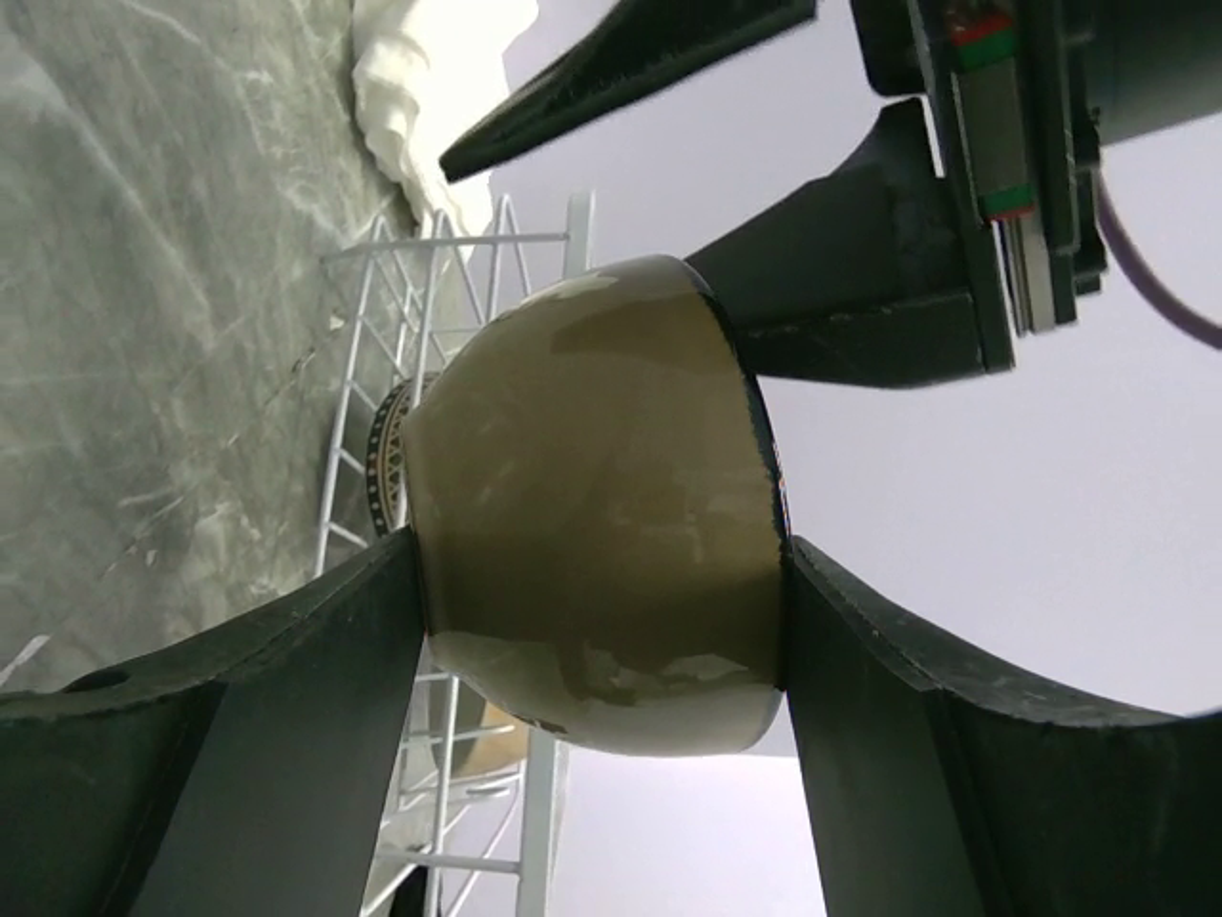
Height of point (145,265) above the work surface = 0.000 m
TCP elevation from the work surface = 0.127 m
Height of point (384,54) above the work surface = 0.020 m
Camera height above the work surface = 0.126 m
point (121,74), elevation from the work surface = 0.000 m
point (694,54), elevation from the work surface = 0.137 m
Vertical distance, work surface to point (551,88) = 0.115 m
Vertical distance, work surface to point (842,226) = 0.174 m
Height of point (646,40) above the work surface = 0.130 m
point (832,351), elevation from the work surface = 0.170 m
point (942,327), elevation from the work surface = 0.188 m
